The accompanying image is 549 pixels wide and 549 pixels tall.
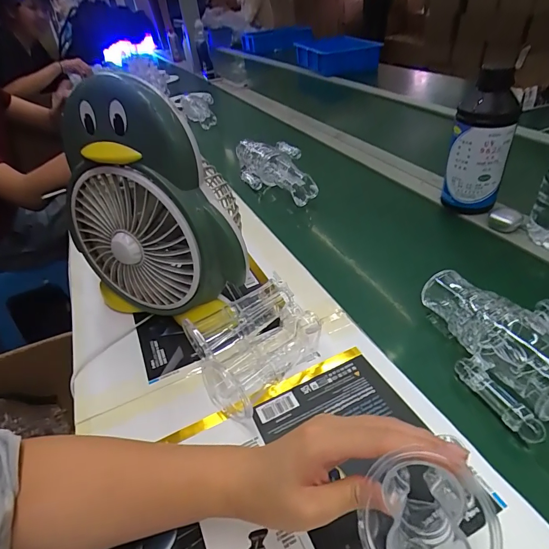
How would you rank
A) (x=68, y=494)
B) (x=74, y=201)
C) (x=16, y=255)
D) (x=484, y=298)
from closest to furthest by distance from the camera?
(x=68, y=494)
(x=484, y=298)
(x=74, y=201)
(x=16, y=255)

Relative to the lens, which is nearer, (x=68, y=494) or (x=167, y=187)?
(x=68, y=494)

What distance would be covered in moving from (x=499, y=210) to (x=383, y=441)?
518 millimetres

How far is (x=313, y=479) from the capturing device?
232 mm

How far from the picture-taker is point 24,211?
1.06m

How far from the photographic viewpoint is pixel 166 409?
0.41m

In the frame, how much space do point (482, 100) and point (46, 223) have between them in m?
1.21

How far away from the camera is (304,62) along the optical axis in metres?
1.62

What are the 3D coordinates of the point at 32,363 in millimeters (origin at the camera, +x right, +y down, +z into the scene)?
(-464, 170, 715)

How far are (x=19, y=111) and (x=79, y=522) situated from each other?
1428 mm

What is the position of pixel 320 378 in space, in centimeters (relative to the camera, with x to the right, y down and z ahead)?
(5.0, 11.4, 41.0)

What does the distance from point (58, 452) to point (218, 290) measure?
229 millimetres

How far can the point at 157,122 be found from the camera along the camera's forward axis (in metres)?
0.38

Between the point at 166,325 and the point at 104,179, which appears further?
the point at 166,325

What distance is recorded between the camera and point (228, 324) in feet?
1.45

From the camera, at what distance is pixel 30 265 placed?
1.16 m

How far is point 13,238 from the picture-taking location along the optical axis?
3.600 ft

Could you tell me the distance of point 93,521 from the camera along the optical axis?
10.99 inches

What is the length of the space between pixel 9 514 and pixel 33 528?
0.02 m

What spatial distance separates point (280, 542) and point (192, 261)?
276 millimetres

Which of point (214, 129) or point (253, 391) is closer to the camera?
point (253, 391)

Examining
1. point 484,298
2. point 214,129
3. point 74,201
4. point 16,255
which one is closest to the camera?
point 484,298

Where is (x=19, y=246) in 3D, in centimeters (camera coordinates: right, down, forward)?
(-76.2, -8.5, 111.4)
